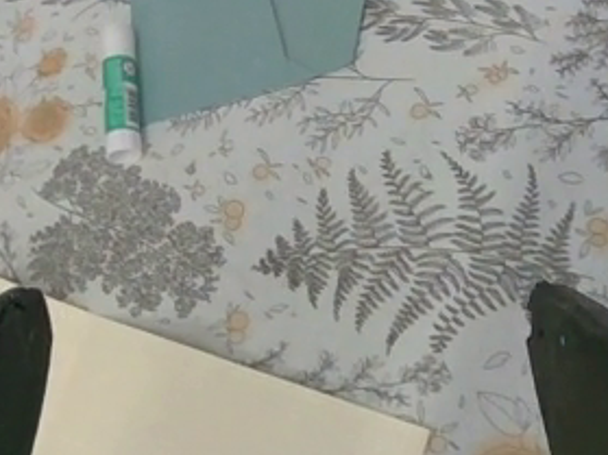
depth from camera for point column 460, row 29
a: 48 cm b: 16 cm c: 28 cm
a
What's the camera depth reading for point column 545, row 255?
a: 43 cm b: 91 cm
a
what is distance of point column 519, row 447 to the camera
a: 41 cm b: 99 cm c: 64 cm
a
Estimate the distance between the camera and point column 9, row 48.
a: 83 cm b: 58 cm
b
